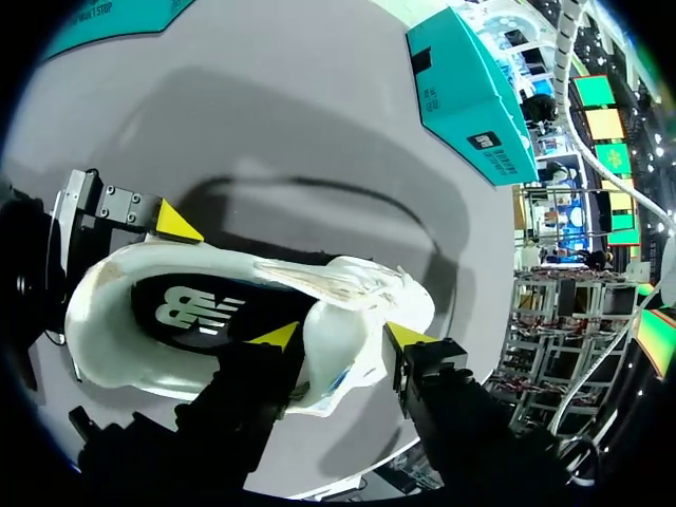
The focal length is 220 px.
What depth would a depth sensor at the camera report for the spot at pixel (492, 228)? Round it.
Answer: About 48 centimeters.
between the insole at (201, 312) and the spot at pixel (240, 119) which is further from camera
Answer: The spot at pixel (240, 119).
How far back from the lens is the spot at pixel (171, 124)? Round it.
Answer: About 13 centimeters.
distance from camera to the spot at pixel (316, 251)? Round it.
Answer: About 21 centimeters.
